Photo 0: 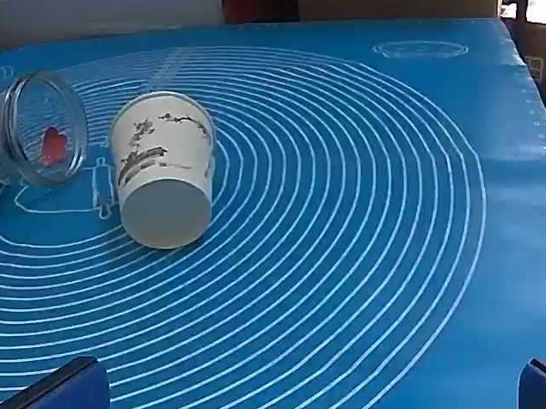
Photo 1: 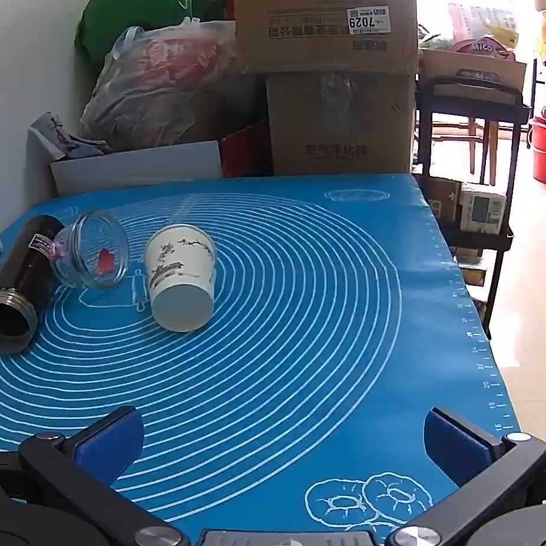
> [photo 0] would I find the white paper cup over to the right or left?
Left.
